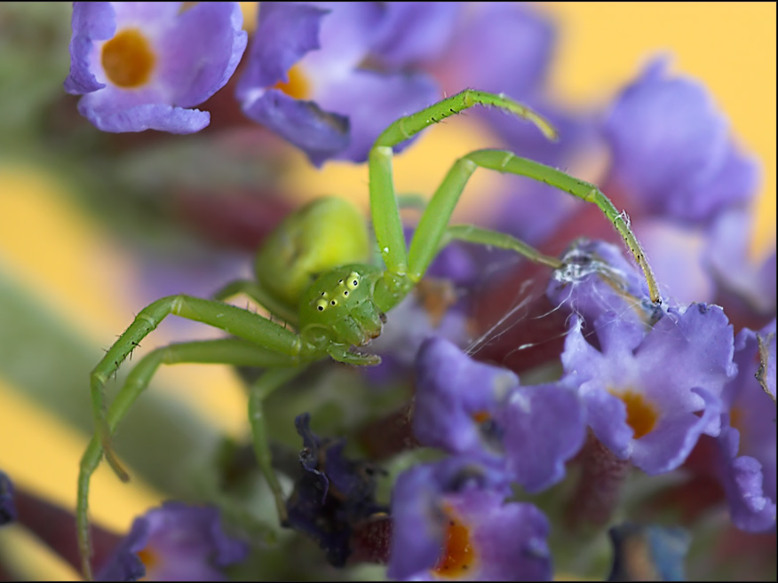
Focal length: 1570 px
(1) Please estimate how far the purple flower at <653, 382> lies from the spot at <237, 209>. (in centimetres) Round it. Leave out the unit.
Solution: 3
(2) The purple flower at <653, 382> and the spot at <237, 209>: which one is nearer to the camera?
Solution: purple flower at <653, 382>
(3) Looking at this photo, what's the depth of the green crab spider at <325, 285> (centimetres)? Round it. Leave out the unit.
Solution: 6
(4) What is the direct line distance between the spot at <486, 63> and the green crab spider at <325, 285> (centimetres)? Round it. Leave out the unit.
Solution: 2
